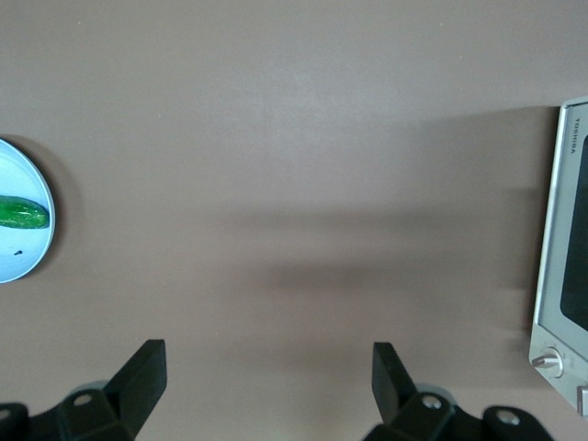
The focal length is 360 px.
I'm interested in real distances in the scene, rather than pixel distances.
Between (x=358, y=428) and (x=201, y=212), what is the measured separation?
0.430 metres

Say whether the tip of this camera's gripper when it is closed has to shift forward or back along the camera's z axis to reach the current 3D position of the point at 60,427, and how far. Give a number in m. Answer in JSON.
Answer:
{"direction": "back", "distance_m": 0.068}

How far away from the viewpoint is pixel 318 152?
49.8cm

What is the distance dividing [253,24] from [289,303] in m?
0.399

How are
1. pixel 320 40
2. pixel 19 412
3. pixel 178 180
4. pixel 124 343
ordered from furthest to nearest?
pixel 124 343
pixel 178 180
pixel 320 40
pixel 19 412

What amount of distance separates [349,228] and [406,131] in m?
0.156

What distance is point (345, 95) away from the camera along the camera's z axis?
482mm

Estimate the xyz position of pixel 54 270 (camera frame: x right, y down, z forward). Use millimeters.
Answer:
(-383, 78, 552)

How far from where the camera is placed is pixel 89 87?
49.7 centimetres

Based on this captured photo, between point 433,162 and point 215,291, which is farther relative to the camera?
point 215,291

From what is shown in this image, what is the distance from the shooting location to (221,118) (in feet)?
1.626

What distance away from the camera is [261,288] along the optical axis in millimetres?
539

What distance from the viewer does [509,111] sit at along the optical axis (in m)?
0.474

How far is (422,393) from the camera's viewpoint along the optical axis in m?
0.099

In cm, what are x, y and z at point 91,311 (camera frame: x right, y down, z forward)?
(-33.1, 14.5, 56.1)

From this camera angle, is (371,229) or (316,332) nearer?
(371,229)

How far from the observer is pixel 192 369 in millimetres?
571

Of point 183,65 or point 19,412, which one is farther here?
point 183,65

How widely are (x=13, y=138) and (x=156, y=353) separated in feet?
1.840

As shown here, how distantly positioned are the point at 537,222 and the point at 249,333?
455mm

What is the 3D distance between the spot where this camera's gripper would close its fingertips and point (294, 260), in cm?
37.3

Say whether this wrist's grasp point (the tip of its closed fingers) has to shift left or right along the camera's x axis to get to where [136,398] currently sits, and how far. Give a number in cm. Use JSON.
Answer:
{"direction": "left", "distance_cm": 4.2}

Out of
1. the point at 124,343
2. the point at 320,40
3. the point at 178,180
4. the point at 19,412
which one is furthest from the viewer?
the point at 124,343

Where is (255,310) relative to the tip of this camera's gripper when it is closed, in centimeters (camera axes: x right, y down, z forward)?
(-5.6, 8.5, 39.1)

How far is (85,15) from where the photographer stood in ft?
1.573

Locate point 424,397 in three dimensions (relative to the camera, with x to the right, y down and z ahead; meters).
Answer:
(0.035, 0.049, 0.097)

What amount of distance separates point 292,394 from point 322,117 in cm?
43.4
